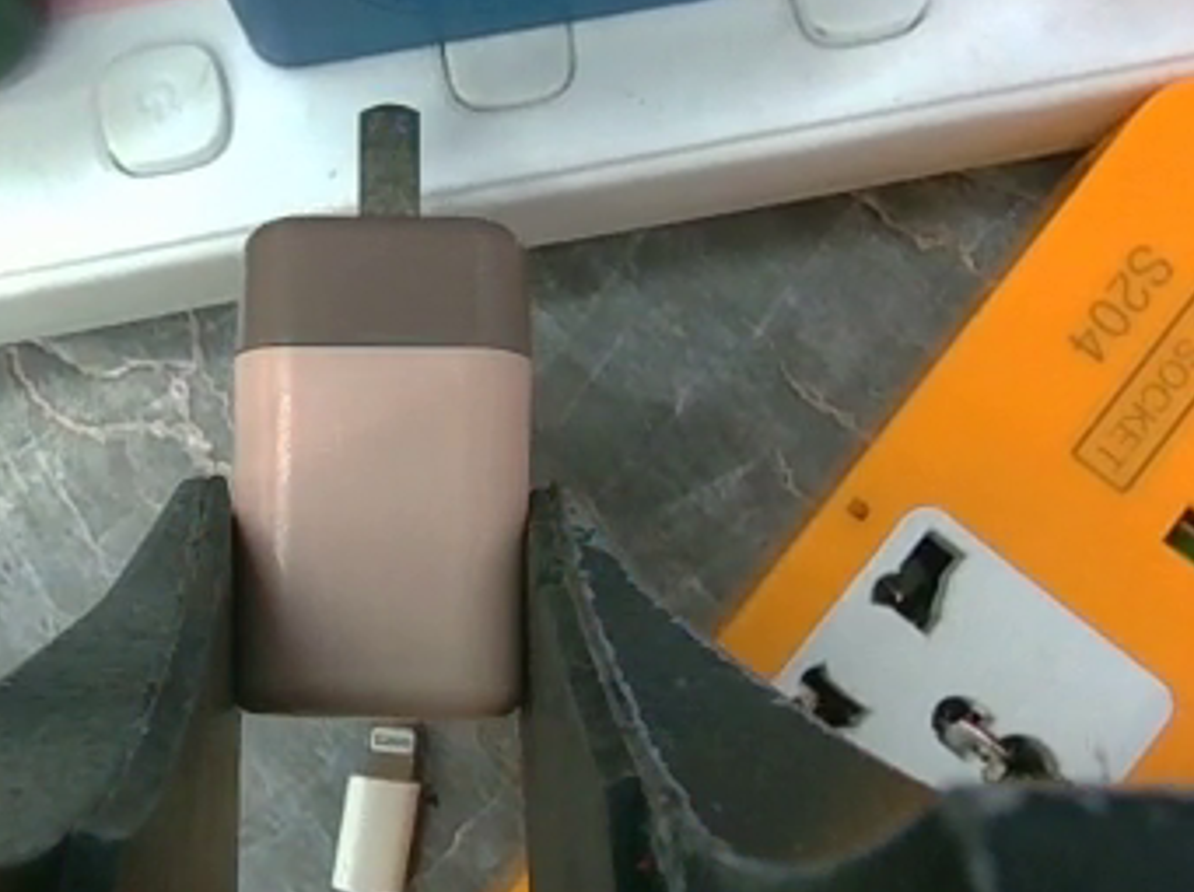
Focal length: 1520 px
Suppose something hits the orange USB socket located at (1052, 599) on the side next to the plug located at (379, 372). Does the orange USB socket move left or right in the image?
A: left
B: right
B
Scanning the photo from its right edge to its left, does the centre come before or after the white power strip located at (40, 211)?
A: before
B: after
A
From the camera's view, which of the two is not the rightmost: the white power strip or the plug?
A: the white power strip
B: the plug
A
